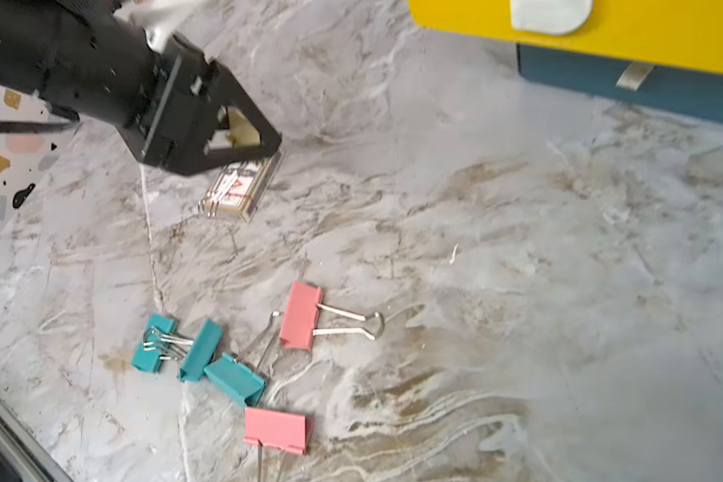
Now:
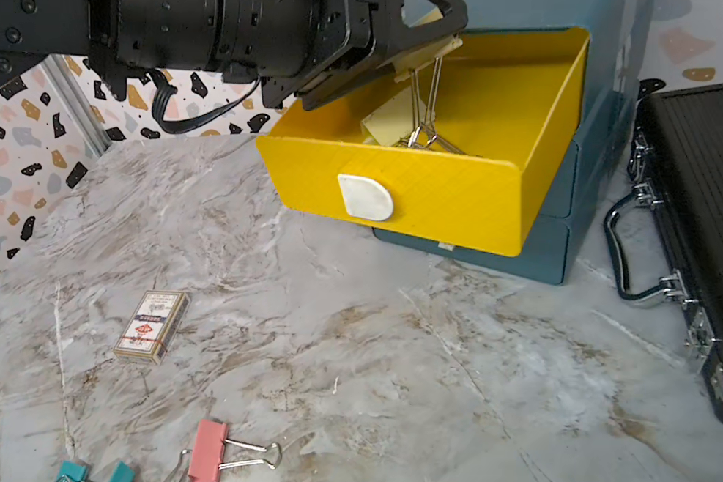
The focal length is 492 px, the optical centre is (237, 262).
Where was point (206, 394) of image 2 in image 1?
[299, 256]
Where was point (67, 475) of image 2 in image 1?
[156, 326]
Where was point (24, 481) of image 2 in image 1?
[116, 329]
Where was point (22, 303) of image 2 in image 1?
[107, 155]
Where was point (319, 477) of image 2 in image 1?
[426, 353]
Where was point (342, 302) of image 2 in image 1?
[469, 157]
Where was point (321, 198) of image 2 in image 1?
[473, 6]
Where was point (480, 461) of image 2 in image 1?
[639, 353]
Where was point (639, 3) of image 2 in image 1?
out of view
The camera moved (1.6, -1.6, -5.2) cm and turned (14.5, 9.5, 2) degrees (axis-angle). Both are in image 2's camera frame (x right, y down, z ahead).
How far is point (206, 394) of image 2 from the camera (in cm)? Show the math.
Same point in image 1: (299, 256)
Lens distortion: small, but non-square pixels can throw off triangulation
Depth ≈ 49.6 cm
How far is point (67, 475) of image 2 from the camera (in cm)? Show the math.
Same point in image 1: (156, 326)
Lens distortion: small, but non-square pixels can throw off triangulation
Depth ≈ 47.5 cm
